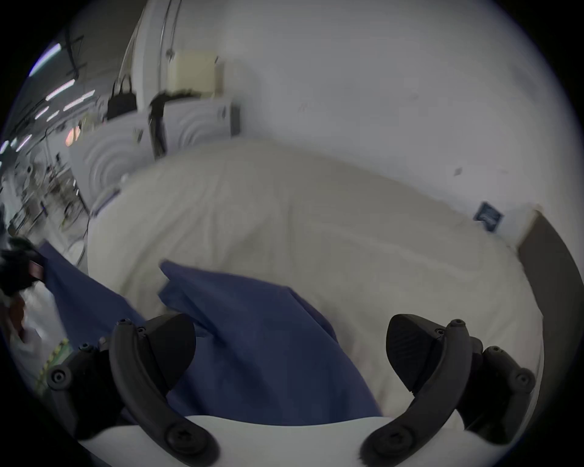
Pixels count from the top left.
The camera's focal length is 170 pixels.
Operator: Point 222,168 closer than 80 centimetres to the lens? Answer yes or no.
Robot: Yes.
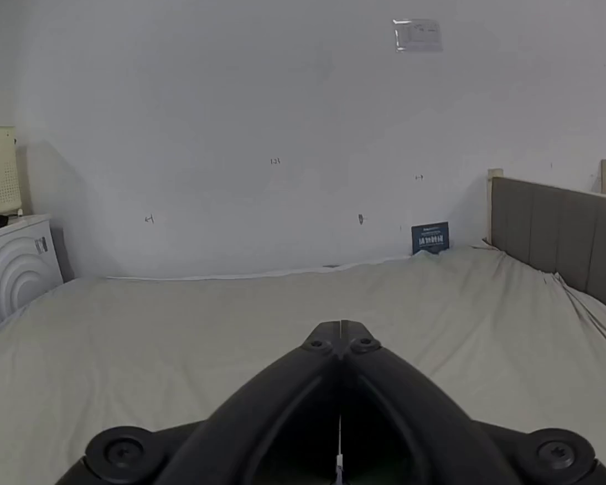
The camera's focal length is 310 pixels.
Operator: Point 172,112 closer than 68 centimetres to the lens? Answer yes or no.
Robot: No.
